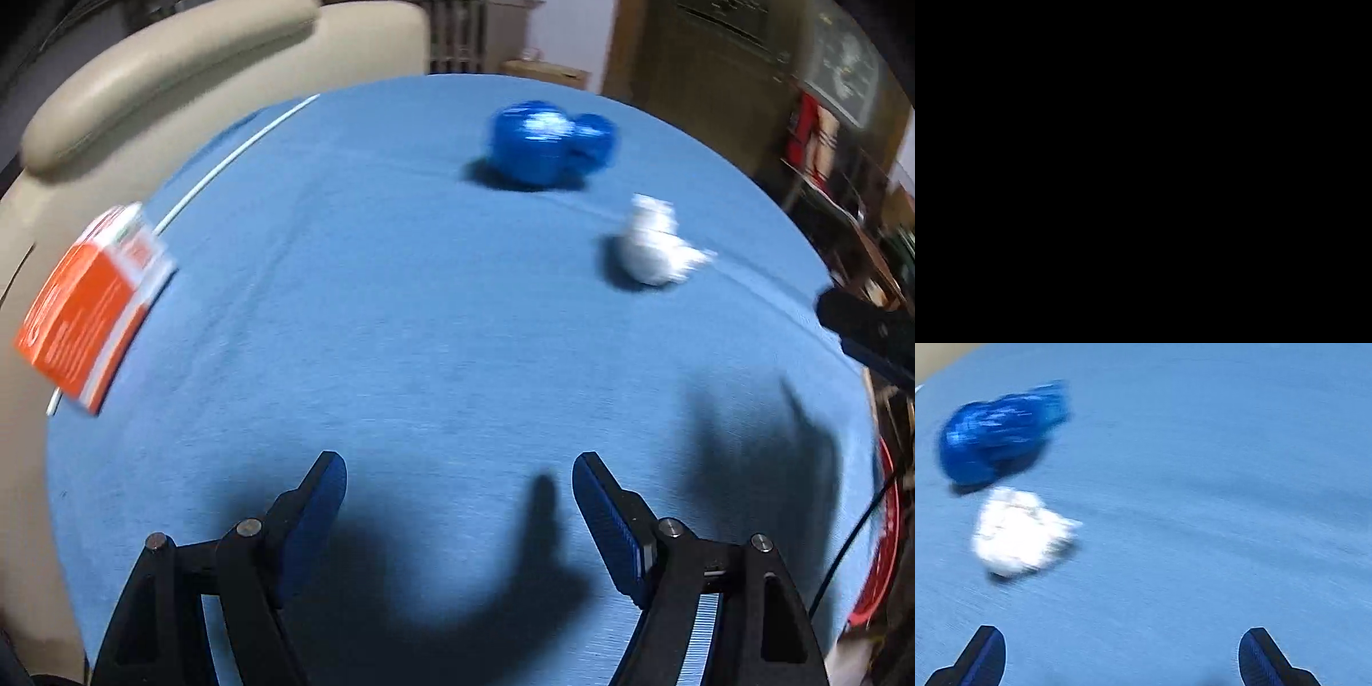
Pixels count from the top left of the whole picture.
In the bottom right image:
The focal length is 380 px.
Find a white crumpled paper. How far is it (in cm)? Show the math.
Pixel: (1023, 539)
Opposite edges: (995, 575), (1042, 501)
Apparent size = √((1042 - 995)² + (575 - 501)²) = 88 px
True size ≈ 5.3 cm
Distance from the camera = focal length · true size / apparent size = 380 · 5.3 / 88 = 22.9 cm
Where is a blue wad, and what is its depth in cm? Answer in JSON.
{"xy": [998, 442], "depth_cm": 27.9}
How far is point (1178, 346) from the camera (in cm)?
37.4
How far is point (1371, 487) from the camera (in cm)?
19.6
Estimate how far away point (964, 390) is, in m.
0.50
